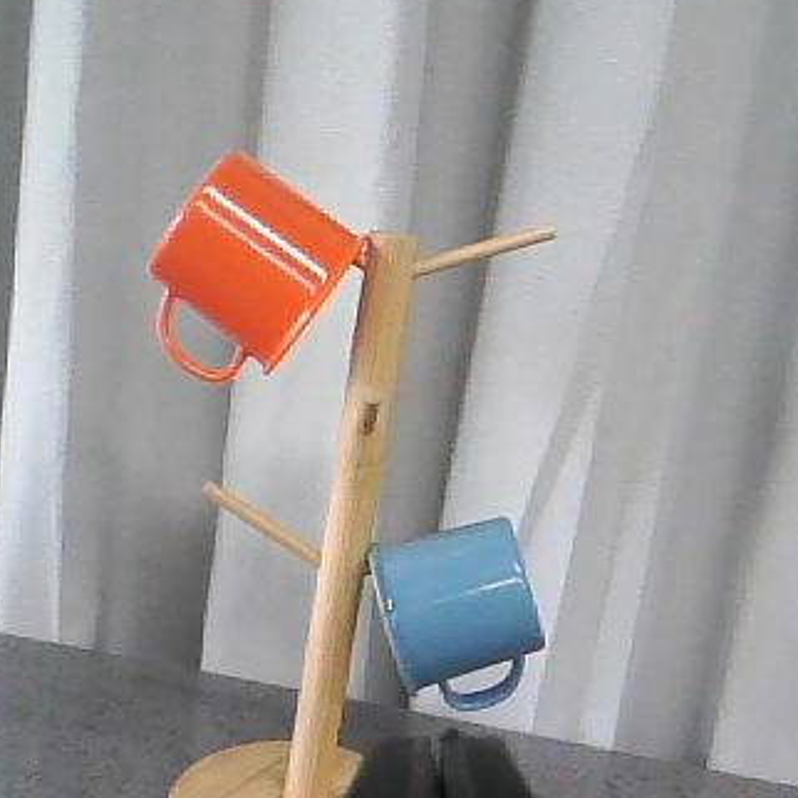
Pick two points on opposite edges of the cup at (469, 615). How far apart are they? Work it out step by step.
True span ≈ 6.6 cm
Edge pixels: (391, 637), (532, 599)
Span in the image = sqrt((532 - 391)^2 + (637 - 599)^2) = 146 px
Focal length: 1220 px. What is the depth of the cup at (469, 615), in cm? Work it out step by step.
Distance from the camera = focal length * true span / span in the image = 1220 * 6.6 / 146 = 55.2 cm
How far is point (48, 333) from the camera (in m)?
0.68
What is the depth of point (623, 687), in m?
0.73
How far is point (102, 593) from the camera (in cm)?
76.6
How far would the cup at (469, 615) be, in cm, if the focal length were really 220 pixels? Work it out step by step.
Distance from the camera = focal length * true span / span in the image = 220 * 6.6 / 146 = 9.9 cm
